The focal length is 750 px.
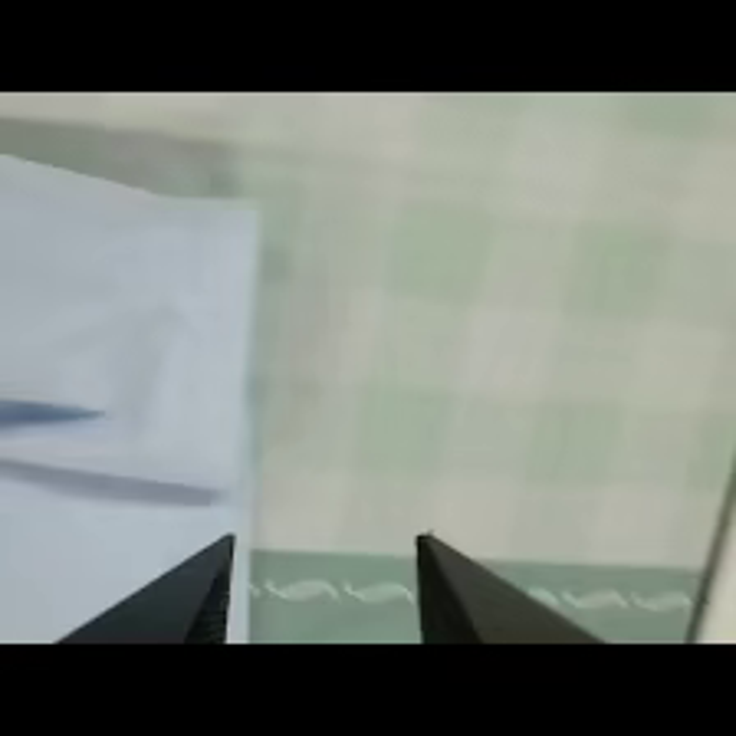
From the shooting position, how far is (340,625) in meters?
0.352

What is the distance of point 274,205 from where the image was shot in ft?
1.001

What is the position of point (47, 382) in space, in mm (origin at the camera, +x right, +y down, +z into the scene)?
(-111, -11, 308)

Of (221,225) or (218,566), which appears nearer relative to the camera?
(218,566)

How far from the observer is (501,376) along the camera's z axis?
338 mm

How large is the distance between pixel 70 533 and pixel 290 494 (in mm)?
96

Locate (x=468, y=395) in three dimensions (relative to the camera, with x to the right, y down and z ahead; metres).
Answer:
(0.067, -0.006, 0.337)

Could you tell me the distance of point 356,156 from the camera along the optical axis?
0.305m

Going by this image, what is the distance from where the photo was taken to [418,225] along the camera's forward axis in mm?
315

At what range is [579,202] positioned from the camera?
1.055 feet

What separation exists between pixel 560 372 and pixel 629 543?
0.096 metres

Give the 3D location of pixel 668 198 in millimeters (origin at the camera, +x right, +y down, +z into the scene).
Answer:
(151, -91, 327)

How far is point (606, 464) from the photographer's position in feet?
1.169

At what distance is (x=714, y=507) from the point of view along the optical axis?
0.371 metres

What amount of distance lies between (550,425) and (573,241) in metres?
0.083

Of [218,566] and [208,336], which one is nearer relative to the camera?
[218,566]

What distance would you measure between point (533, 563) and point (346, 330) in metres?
0.147

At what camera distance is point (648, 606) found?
0.378m

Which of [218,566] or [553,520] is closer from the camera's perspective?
[218,566]

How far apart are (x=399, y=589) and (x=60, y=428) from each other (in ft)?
0.553

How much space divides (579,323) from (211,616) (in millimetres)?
235
